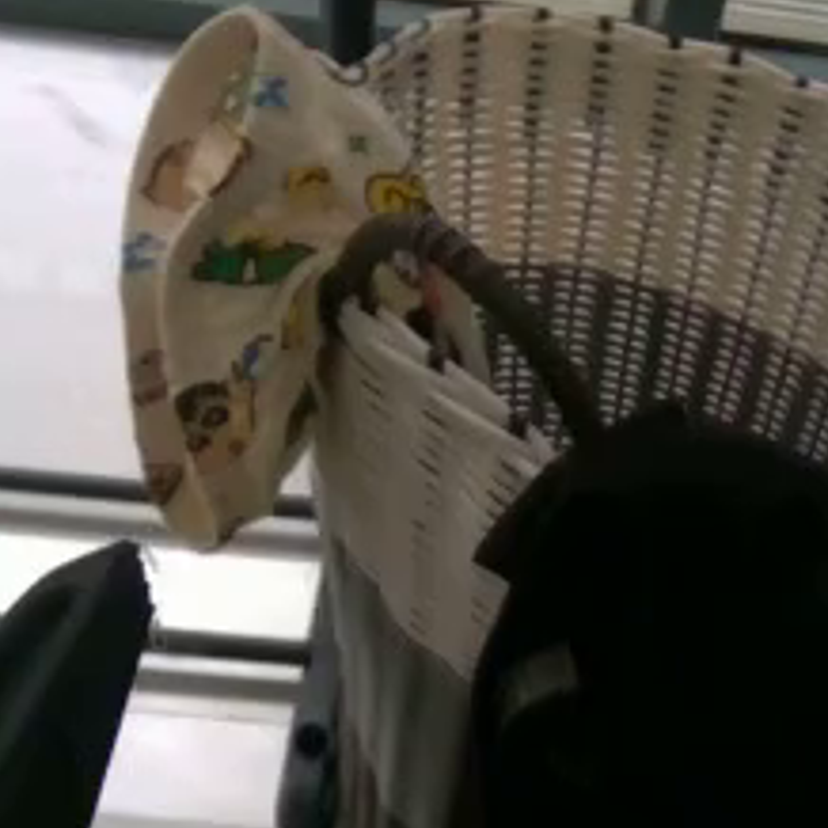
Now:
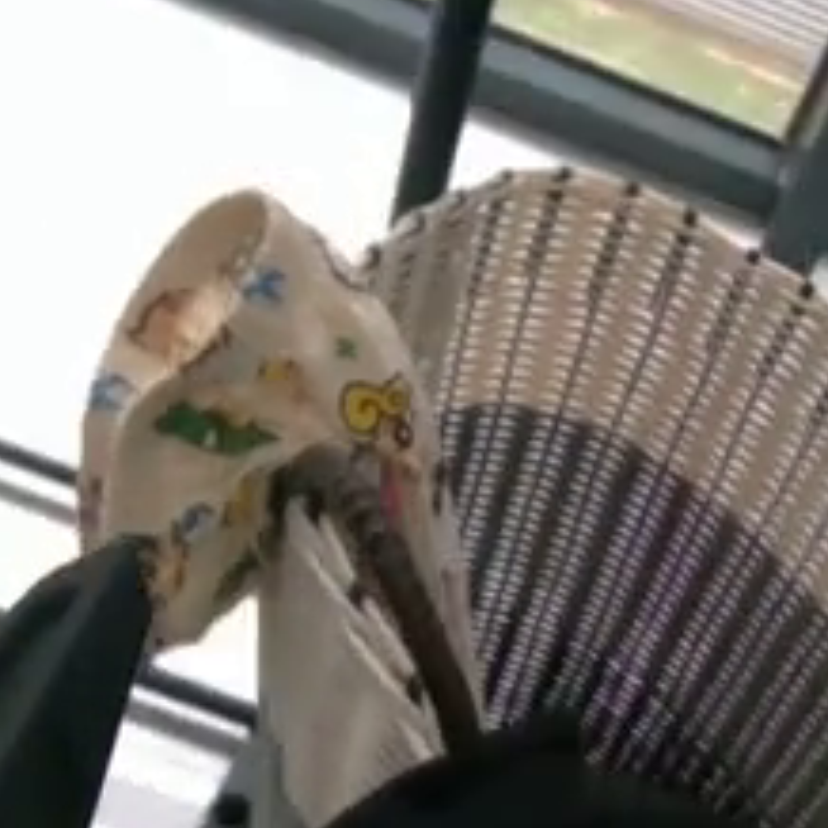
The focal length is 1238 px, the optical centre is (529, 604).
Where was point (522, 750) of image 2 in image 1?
[645, 419]
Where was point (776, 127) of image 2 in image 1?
[622, 10]
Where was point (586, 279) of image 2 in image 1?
[520, 116]
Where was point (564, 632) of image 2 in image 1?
hidden
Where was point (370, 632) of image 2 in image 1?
[458, 391]
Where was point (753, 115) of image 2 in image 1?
[598, 5]
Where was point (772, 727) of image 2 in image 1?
hidden
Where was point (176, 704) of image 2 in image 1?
[226, 663]
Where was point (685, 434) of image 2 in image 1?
[650, 244]
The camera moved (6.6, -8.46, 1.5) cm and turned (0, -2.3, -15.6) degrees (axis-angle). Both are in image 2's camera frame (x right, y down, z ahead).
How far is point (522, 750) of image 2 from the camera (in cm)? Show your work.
Match in image 1: (645, 419)
Lens distortion: small
Without the rotation = (645, 419) rotated by (0, 2.3, 15.6) degrees = (741, 463)
Disparity in y = 463 - 750 = -287 px
Pixels from centre = 463 - 604 = -141 px
Depth = (focal length * move down - pixels from centre * move ahead) / disparity = (1238 * (-8.46) - (-141) * 1.5) / (-287) = (-10473.48 - (-211.5)) / (-287) = -10261.98 / (-287) = 35.8 cm
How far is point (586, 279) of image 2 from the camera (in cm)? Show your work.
Match in image 1: (520, 116)
Lens distortion: small
Without the rotation = (520, 116) rotated by (0, 2.3, 15.6) degrees = (701, 137)
Disparity in y = 137 - 279 = -142 px
Pixels from centre = 137 - 604 = -467 px
Depth = (focal length * move down - pixels from centre * move ahead) / disparity = (1238 * (-8.46) - (-467) * 1.5) / (-142) = (-10473.48 - (-700.5)) / (-142) = -9772.98 / (-142) = 68.8 cm
